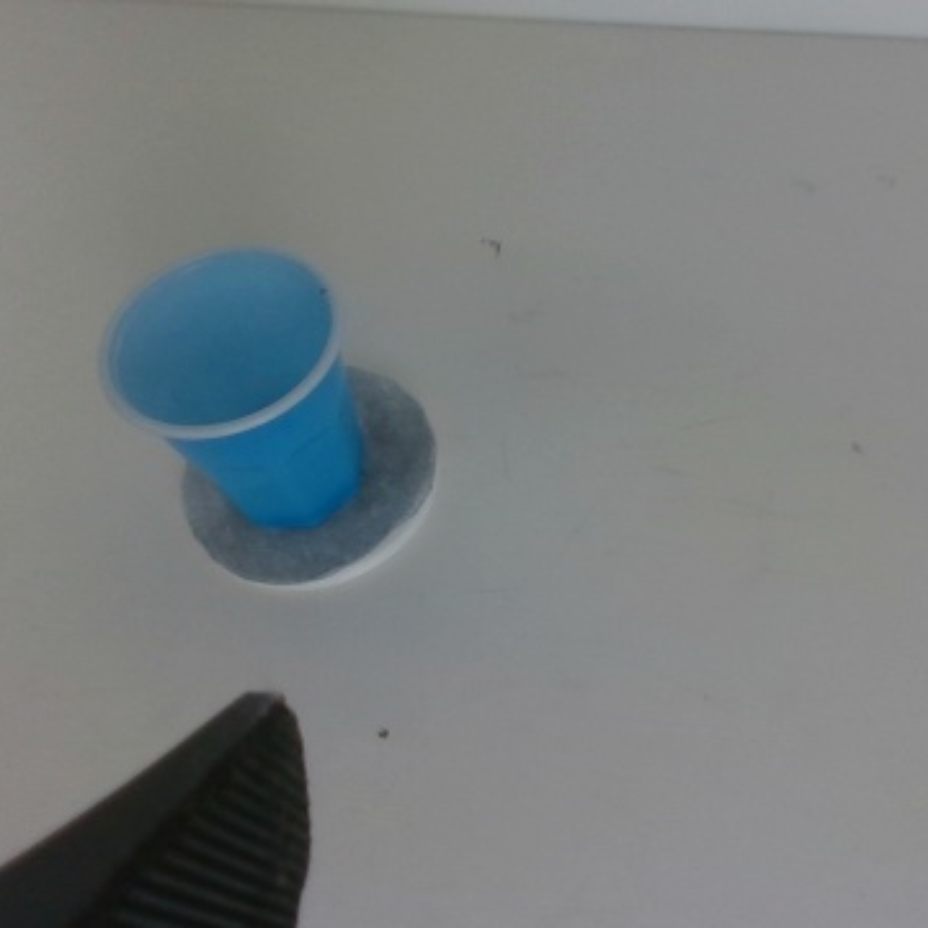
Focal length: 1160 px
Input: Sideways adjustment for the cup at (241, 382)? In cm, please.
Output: Left 11.9 centimeters
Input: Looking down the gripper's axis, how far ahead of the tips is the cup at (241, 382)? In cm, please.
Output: 25.0 centimeters
